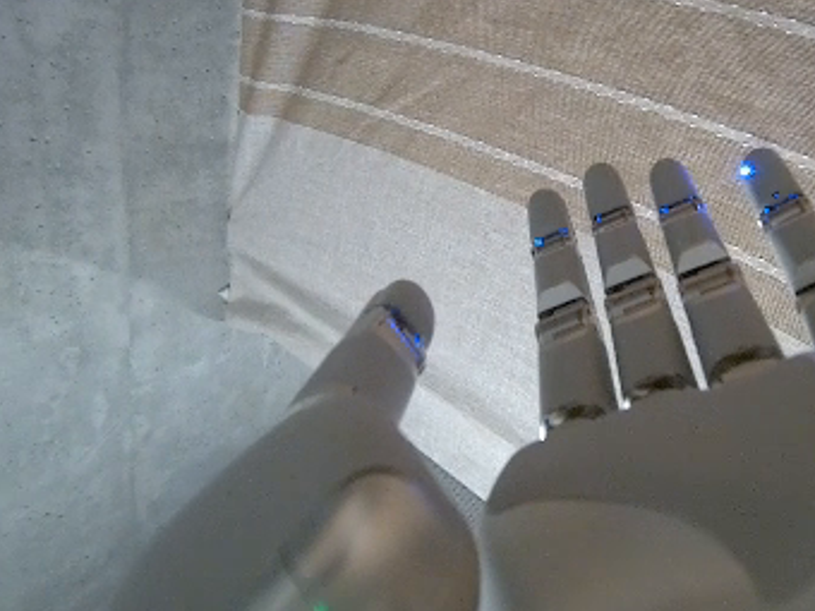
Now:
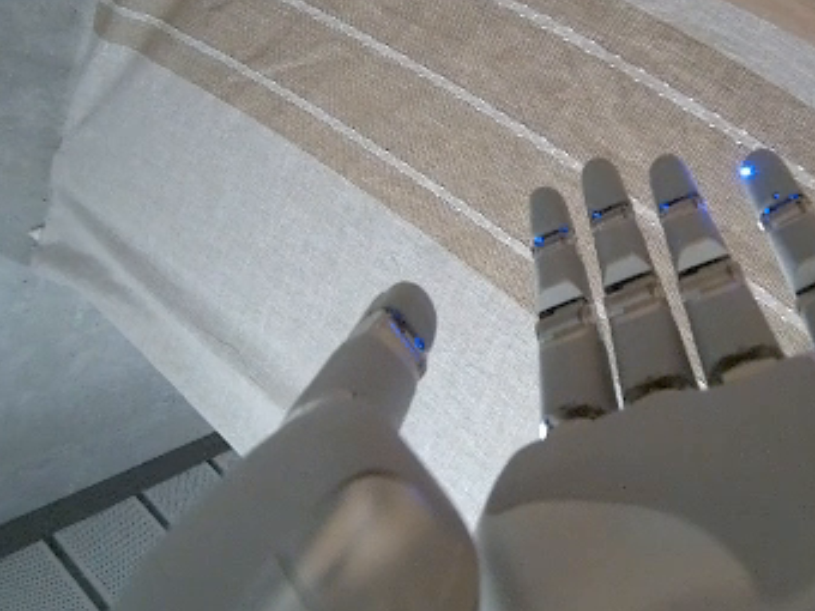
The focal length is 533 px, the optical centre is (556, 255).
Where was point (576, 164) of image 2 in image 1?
[707, 124]
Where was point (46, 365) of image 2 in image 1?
[249, 403]
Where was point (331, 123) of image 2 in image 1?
[460, 140]
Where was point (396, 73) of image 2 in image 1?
[512, 79]
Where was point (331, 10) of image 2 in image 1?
[442, 36]
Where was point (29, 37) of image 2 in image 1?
[195, 127]
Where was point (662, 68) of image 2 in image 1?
[786, 5]
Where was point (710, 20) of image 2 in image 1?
out of view
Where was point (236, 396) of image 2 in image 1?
[415, 404]
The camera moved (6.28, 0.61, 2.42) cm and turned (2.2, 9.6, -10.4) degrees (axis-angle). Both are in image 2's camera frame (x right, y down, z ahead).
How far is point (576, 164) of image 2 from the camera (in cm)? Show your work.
In image 1: (707, 124)
Lens distortion: small, but non-square pixels can throw off triangulation
Estimated depth ≈ 57.8 cm
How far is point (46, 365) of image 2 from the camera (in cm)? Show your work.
In image 1: (249, 403)
Lens distortion: small, but non-square pixels can throw off triangulation
Estimated depth ≈ 110.9 cm
